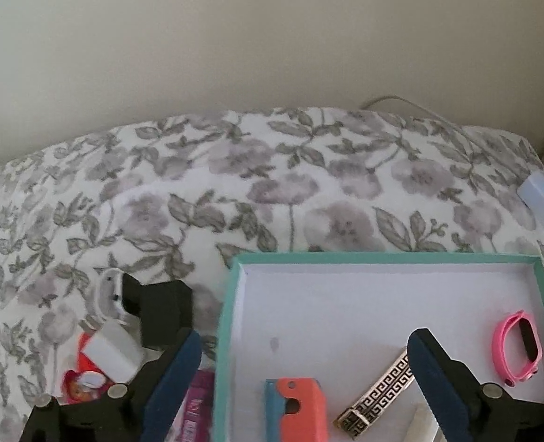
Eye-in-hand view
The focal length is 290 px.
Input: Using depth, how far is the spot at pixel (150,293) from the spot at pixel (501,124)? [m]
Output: 0.572 meters
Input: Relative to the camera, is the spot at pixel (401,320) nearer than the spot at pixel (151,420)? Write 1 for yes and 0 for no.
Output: 0
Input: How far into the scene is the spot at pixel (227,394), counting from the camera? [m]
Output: 0.175 meters
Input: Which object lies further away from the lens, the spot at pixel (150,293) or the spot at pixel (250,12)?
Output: the spot at pixel (250,12)
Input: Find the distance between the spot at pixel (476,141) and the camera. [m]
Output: 0.333 meters
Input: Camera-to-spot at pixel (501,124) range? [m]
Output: 0.368 meters
